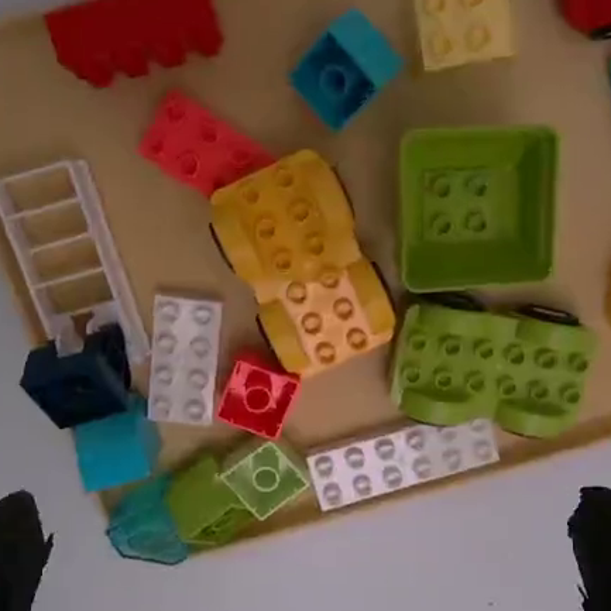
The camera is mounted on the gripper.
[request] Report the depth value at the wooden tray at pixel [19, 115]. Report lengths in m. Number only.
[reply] 0.245
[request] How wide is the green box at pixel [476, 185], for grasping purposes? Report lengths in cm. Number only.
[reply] 6.4
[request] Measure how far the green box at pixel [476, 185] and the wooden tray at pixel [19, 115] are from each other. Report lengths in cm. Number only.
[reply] 20.7
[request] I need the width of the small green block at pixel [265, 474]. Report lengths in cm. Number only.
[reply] 3.5
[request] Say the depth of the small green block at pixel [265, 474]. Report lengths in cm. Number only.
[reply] 26.9
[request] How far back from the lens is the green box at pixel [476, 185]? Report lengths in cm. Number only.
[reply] 24.4
